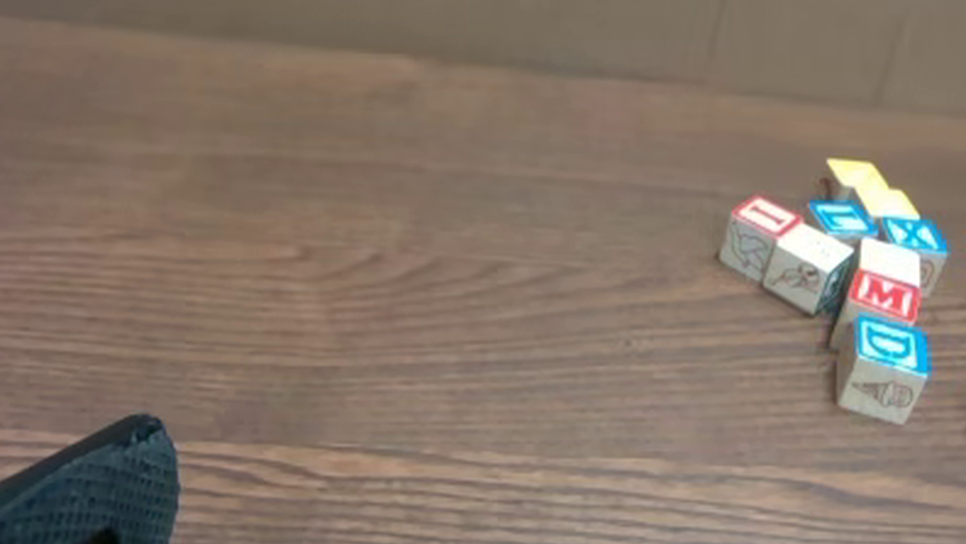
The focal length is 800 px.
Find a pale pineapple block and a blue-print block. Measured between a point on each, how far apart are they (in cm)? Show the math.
Pale pineapple block: pixel (762, 220), depth: about 40.9 cm
Blue-print block: pixel (845, 220), depth: about 42.0 cm
Gap across the image: about 4.7 cm
Depth gap = 42.0 - 40.9 = 1.1 cm
Straight-line distance = sqrt(gap across the image^2 + depth gap^2) = sqrt(4.7^2 + 1.1^2) = 4.8 cm
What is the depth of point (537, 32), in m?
0.61
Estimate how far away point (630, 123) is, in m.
0.56
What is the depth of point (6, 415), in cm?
28.3
